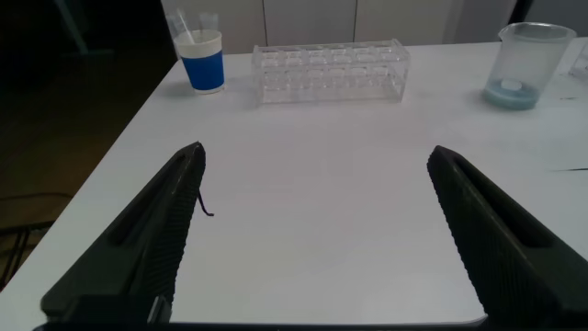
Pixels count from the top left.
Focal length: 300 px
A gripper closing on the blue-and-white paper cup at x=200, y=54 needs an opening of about 6.2 centimeters.
